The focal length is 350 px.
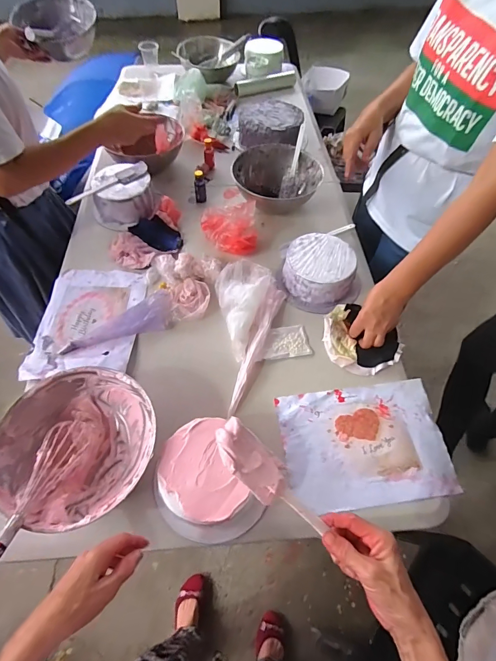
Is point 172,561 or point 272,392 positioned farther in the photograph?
point 172,561

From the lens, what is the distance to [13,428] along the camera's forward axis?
54.9 cm

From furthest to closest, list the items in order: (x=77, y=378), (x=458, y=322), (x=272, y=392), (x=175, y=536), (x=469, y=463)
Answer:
1. (x=458, y=322)
2. (x=469, y=463)
3. (x=272, y=392)
4. (x=77, y=378)
5. (x=175, y=536)

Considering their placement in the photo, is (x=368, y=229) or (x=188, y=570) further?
(x=188, y=570)

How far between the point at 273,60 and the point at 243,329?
1.152 meters

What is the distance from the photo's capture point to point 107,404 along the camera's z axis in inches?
24.34

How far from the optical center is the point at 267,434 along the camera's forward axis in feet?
2.047

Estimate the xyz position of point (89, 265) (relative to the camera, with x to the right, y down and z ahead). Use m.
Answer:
(-0.401, -0.164, 0.894)

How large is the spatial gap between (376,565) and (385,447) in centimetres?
28.1

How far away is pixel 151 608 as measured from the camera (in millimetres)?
1077

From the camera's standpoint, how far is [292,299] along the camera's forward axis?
0.794m

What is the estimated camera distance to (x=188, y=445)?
1.754 feet

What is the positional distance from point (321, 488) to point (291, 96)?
4.437 feet

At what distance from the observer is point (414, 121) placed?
68.7 cm

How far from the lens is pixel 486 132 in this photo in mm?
605

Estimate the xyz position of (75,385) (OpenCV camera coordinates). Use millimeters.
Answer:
(-293, 93, 600)

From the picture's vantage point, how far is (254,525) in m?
0.549

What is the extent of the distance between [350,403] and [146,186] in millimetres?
693

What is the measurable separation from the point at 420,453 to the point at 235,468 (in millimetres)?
404

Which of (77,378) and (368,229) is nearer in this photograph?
(77,378)

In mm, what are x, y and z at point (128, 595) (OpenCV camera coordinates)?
(-367, 816, 1088)

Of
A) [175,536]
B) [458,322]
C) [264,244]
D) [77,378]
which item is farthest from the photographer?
[458,322]

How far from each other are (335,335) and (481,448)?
92.6 centimetres
